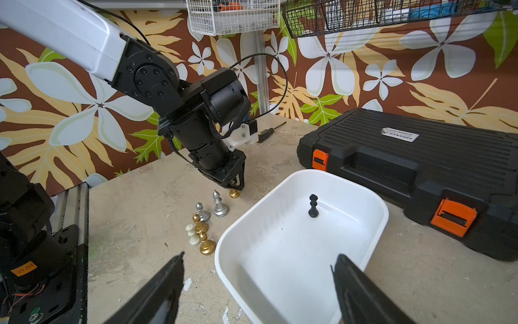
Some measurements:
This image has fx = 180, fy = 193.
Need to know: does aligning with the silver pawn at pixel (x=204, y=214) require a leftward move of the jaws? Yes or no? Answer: Yes.
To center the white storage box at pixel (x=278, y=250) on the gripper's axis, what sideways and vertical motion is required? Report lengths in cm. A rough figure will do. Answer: The gripper should go 3 centimeters right and 17 centimeters down.
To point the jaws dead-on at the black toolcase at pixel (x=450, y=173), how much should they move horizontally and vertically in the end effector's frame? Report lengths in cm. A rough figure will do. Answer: In the gripper frame, pointing the fingers straight at the black toolcase at pixel (x=450, y=173) calls for a shift of 30 centimeters right and 6 centimeters down.
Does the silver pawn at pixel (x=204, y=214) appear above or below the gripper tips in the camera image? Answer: In the camera image, the silver pawn at pixel (x=204, y=214) is above the gripper tips.
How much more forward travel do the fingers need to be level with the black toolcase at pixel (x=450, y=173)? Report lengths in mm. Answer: Approximately 187 millimeters.
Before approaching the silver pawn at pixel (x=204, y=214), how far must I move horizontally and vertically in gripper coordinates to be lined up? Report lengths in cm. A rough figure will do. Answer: The sideways and vertical offset from the gripper's axis to the silver pawn at pixel (x=204, y=214) is 11 centimeters left and 17 centimeters down.
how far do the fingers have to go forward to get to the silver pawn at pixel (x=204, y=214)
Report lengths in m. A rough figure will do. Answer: Approx. 0.23 meters.
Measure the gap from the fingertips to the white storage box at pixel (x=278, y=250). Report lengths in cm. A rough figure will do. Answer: roughly 22 centimeters
